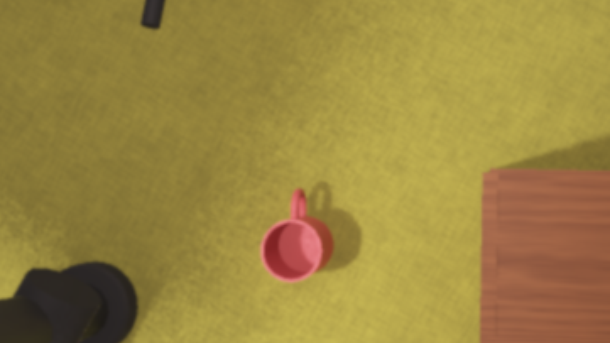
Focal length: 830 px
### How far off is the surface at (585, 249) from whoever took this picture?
73.8 cm

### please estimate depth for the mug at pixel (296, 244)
108.0 cm

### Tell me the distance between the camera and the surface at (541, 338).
74.6 cm

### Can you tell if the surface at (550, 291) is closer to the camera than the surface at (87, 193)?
yes

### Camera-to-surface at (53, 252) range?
115.5 cm

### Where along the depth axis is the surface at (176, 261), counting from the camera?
111.9 cm

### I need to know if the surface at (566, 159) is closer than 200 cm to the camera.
yes

